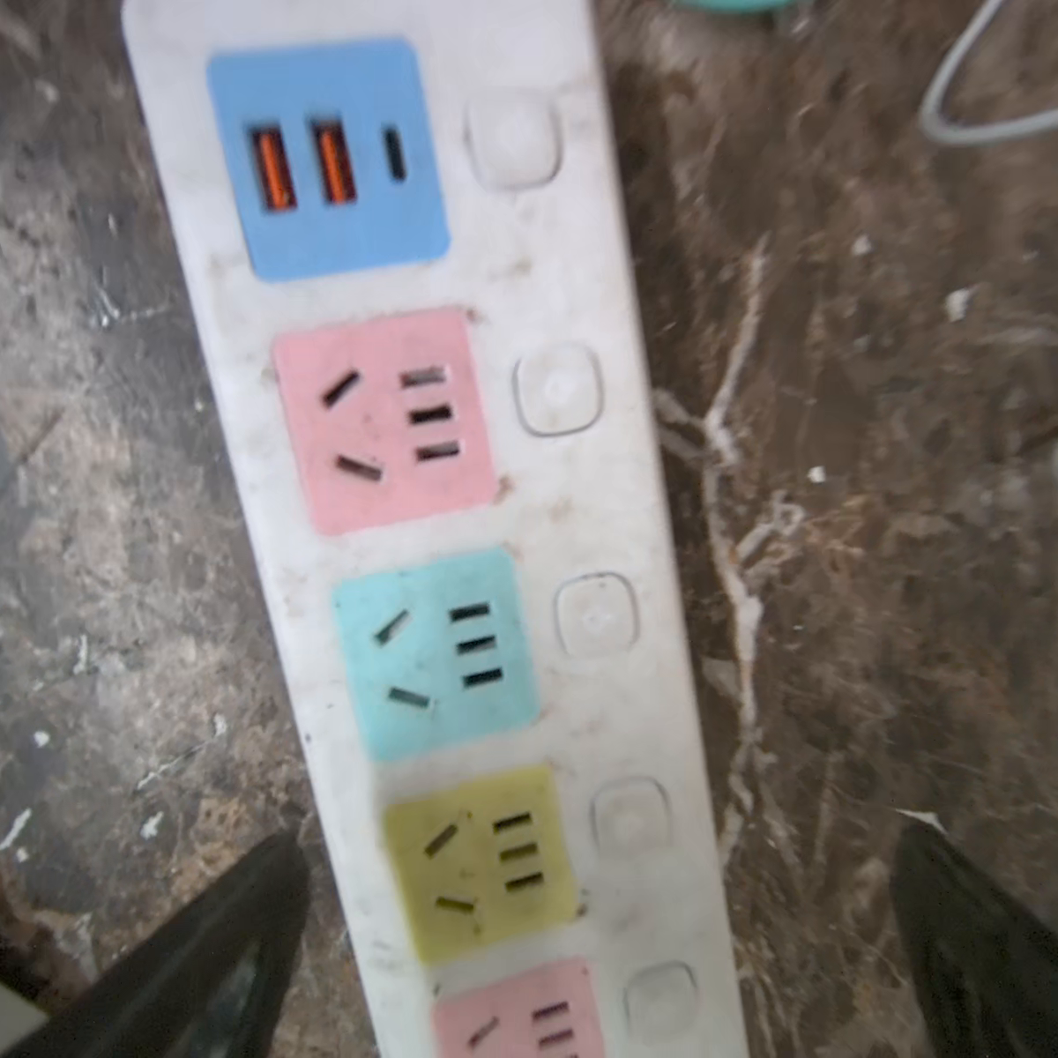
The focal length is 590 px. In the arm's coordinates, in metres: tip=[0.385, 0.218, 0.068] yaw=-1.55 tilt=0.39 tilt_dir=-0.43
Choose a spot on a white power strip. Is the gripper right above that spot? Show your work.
White power strip: at (384, 141)
Spot straight below the gripper: (569, 772)
Error right in the image ≈ -0.031 m
Error up in the image ≈ 0.111 m
Image right, in the arm's axes = (cos(yaw), sin(yaw)) = (cos(-1.55), sin(-1.55)) = (0.021, -1.000)
Image up, in the arm's axes = (-sin(yaw), cos(yaw)) = (1.000, 0.021)
Move = error right × image right + error up × image up = -0.031 × (0.021, -1.000) + 0.111 × (1.000, 0.021) = (0.110, 0.033) m
Target = tip + move = (0.385, 0.218) + (0.110, 0.033) = (0.495, 0.251) m
Distance to move = √(0.110² + 0.033²) = 0.115 m
Lined up (within 0.02 m)? 0.115 ≥ 0.02, so no
